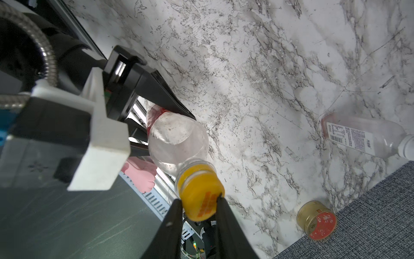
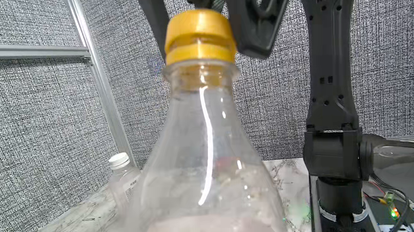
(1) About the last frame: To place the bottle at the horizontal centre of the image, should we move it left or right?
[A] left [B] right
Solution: [B] right
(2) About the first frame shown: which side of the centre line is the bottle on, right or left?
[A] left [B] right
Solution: [B] right
